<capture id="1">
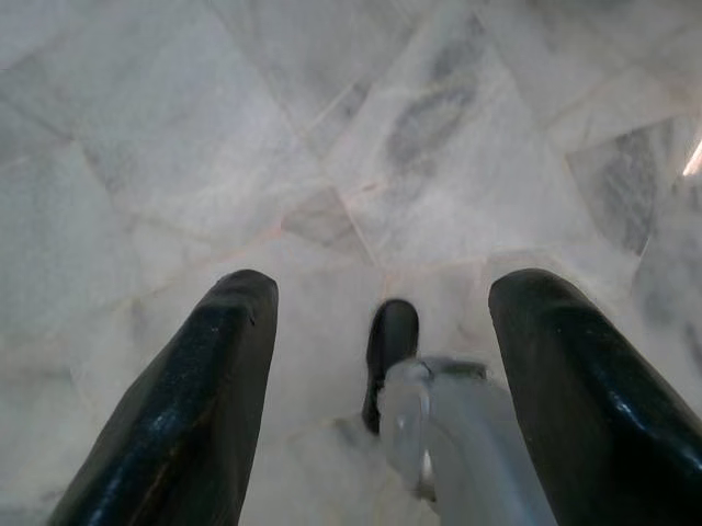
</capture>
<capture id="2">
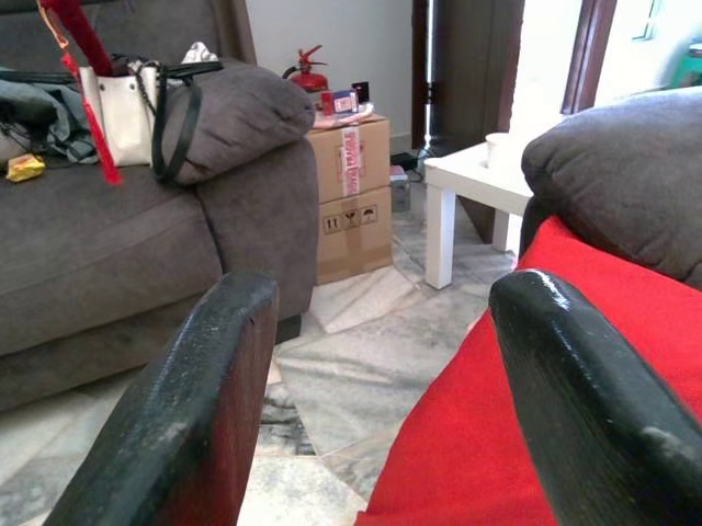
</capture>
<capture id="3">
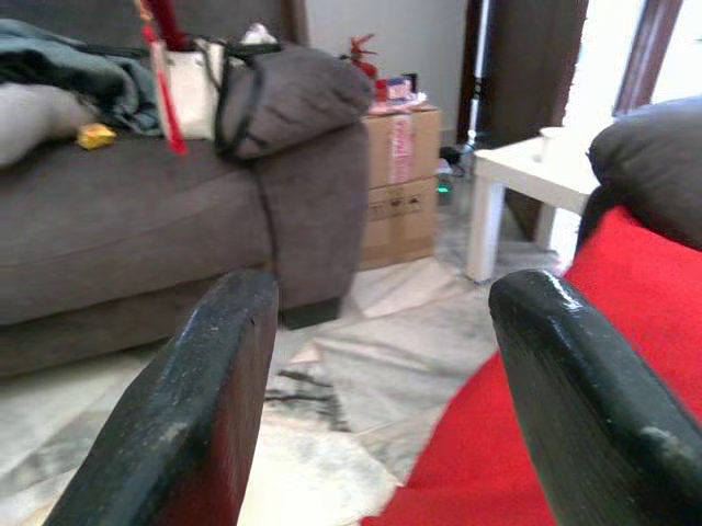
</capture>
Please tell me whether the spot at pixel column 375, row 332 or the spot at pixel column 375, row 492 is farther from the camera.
The spot at pixel column 375, row 332
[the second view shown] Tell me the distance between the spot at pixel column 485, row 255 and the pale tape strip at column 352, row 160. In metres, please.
0.481 m
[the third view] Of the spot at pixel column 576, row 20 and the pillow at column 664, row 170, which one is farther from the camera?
The spot at pixel column 576, row 20
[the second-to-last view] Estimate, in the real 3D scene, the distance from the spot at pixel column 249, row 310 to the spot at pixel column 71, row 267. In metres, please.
0.749 m
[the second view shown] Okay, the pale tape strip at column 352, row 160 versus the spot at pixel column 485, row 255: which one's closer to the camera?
The pale tape strip at column 352, row 160
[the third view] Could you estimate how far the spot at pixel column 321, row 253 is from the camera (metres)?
0.906 m
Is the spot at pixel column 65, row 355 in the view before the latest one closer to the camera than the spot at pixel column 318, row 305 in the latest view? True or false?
True
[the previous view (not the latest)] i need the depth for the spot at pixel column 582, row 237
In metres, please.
0.452 m
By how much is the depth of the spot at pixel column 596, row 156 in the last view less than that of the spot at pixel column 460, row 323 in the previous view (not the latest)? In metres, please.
0.526 m
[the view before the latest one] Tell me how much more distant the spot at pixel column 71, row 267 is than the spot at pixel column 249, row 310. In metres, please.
0.617 m
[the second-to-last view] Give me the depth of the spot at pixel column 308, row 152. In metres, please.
0.824 m
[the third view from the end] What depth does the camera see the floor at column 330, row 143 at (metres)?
0.638 m
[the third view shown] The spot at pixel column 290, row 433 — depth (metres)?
0.788 m
